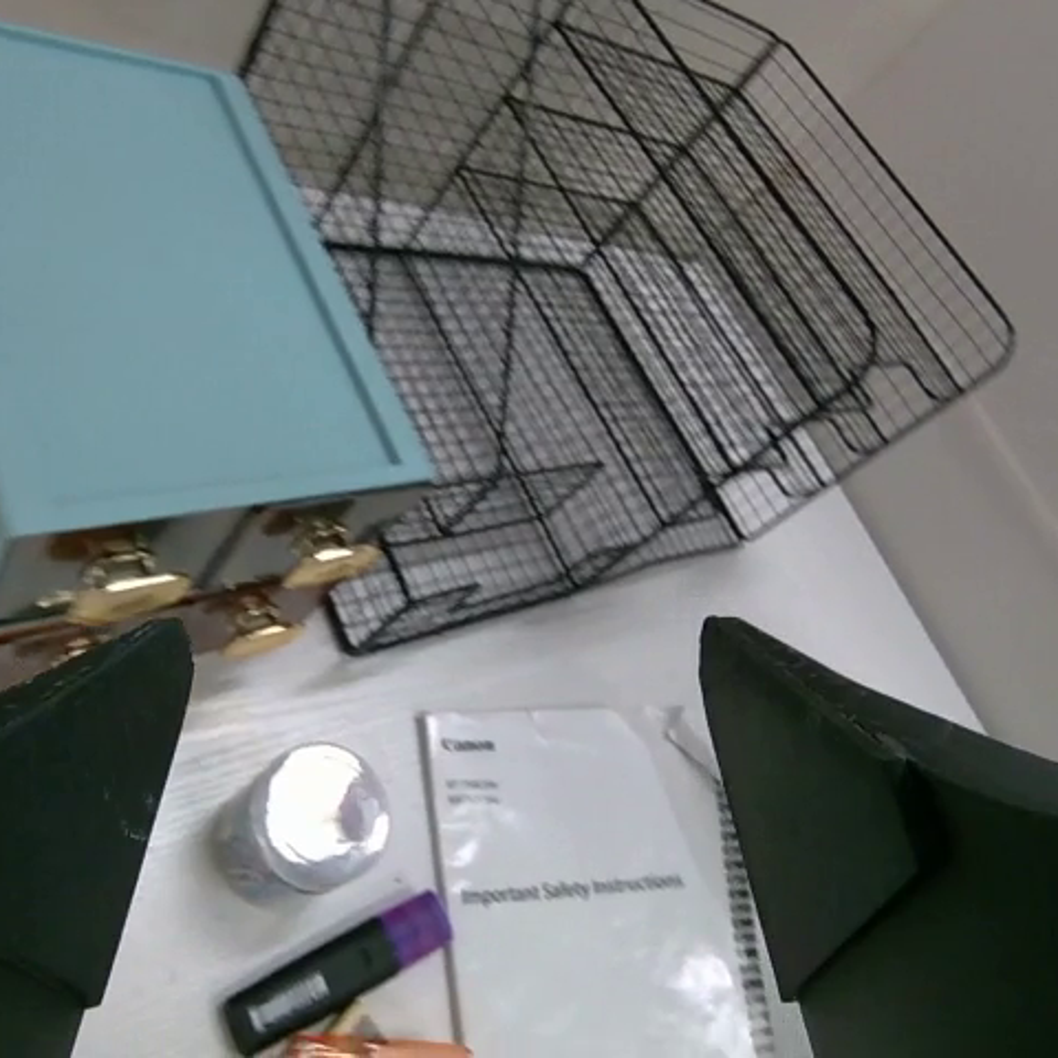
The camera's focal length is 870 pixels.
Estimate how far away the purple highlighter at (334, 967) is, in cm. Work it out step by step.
Physical span ≈ 2.6 cm
Edge pixels: (322, 946), (353, 1002)
Span in pixels = √((353 − 322)² + (1002 − 946)²) = 64 px
Distance = focal length × physical span ÷ span in pixels = 870 × 2.6 ÷ 64 = 35.3 cm
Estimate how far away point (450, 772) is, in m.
0.457
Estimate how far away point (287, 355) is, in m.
0.339
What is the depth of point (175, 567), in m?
0.312
